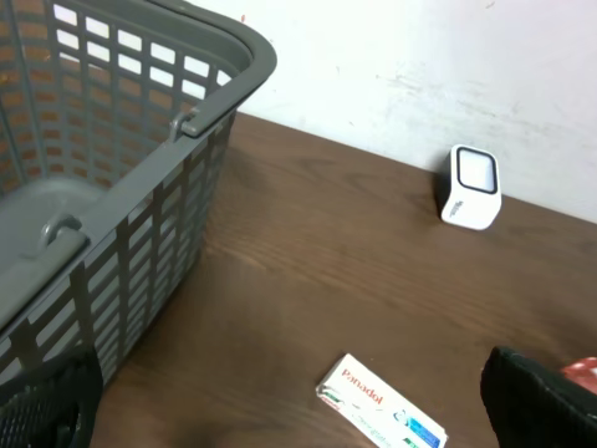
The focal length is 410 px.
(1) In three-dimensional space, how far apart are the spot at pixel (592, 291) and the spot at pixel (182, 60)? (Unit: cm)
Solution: Approximately 68 centimeters.
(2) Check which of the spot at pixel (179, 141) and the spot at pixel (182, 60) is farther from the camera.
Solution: The spot at pixel (182, 60).
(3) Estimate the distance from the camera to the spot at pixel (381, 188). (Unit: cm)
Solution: Approximately 70 centimeters.
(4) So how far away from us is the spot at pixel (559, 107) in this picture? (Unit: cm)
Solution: Approximately 66 centimeters.
